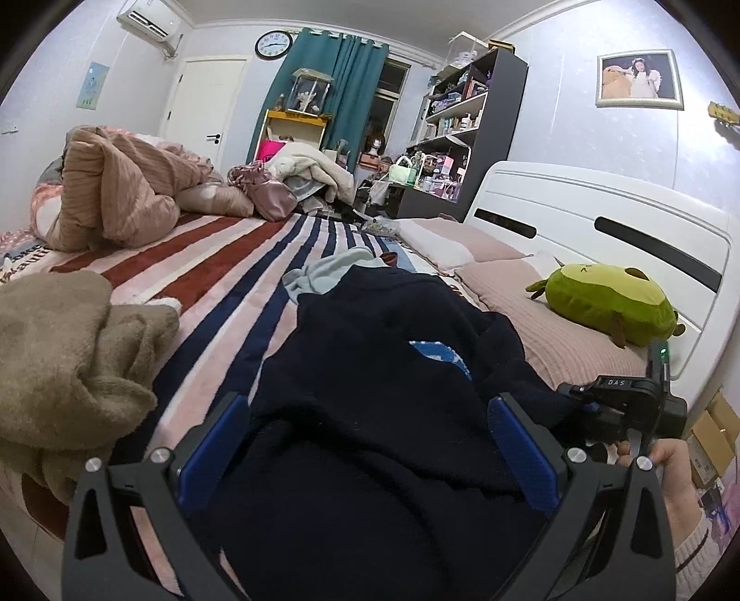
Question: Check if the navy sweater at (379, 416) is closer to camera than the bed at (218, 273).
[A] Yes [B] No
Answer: A

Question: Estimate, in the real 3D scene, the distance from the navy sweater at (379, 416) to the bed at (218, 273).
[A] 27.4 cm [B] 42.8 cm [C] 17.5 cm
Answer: B

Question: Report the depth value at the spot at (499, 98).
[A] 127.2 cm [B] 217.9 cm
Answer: A

